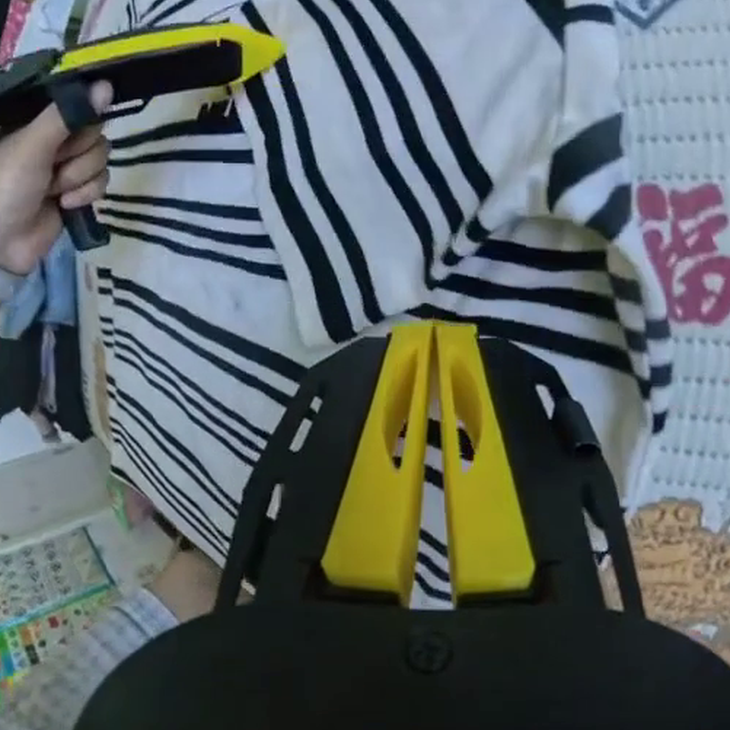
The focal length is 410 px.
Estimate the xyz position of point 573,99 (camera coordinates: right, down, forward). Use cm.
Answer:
(6.8, -9.1, 11.0)

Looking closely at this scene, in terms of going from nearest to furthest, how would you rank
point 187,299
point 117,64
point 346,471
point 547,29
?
point 346,471
point 547,29
point 117,64
point 187,299

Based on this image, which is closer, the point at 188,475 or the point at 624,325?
the point at 624,325

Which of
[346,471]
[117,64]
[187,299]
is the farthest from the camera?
[187,299]

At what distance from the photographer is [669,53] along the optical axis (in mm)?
88

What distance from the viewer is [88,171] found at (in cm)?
21.6

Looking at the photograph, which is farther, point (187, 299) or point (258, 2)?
point (187, 299)

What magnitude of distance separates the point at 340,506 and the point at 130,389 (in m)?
0.491

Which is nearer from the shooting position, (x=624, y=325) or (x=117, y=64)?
(x=624, y=325)

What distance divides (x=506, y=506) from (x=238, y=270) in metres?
0.236

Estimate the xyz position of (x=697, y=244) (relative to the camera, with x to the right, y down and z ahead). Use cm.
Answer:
(10.7, -3.9, 10.1)

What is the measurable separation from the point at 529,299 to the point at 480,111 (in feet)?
0.253

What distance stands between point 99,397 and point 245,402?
480 mm

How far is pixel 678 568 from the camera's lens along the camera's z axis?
125mm

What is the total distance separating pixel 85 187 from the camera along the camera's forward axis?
22.3 centimetres

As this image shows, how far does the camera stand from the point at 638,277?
0.345ft

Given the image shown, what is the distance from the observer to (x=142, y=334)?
40.2 centimetres

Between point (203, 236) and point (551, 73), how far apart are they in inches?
9.72

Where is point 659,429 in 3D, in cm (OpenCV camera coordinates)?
(10.4, 2.5, 12.1)

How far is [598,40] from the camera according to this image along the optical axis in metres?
0.100

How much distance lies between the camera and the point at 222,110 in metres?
0.241

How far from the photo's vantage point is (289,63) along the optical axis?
0.194 metres

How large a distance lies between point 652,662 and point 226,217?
0.289m
